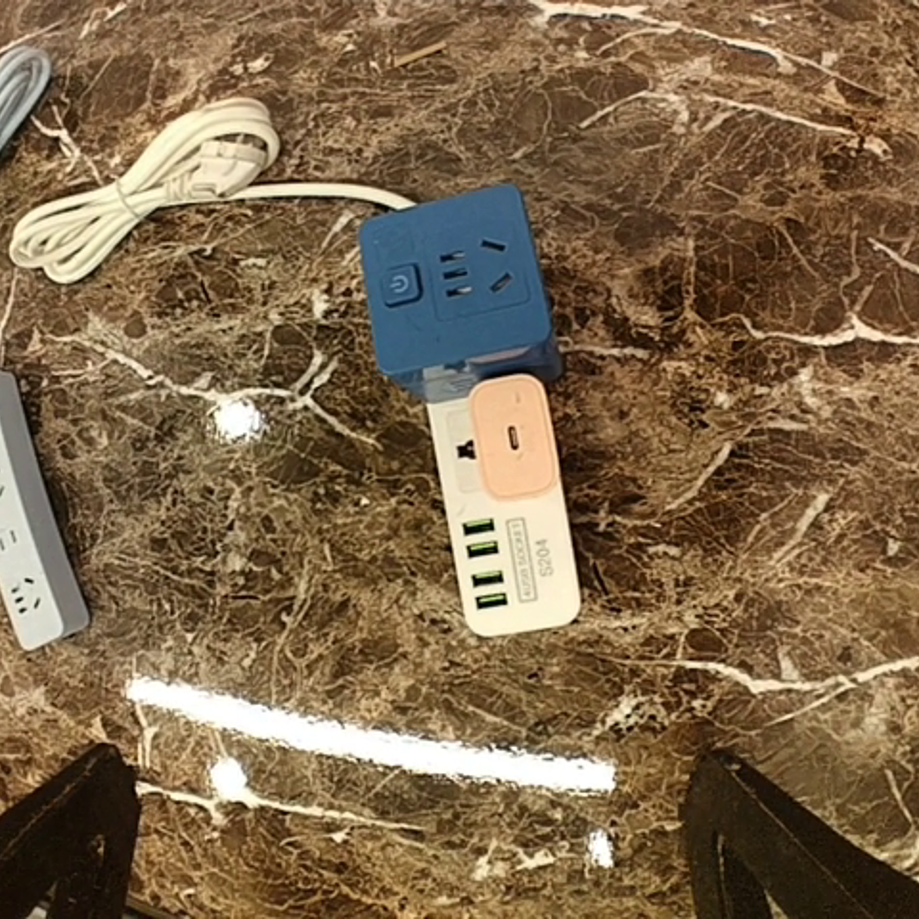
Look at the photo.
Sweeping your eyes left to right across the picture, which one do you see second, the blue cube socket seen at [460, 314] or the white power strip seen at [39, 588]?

the blue cube socket

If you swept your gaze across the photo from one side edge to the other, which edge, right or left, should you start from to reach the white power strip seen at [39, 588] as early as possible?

left

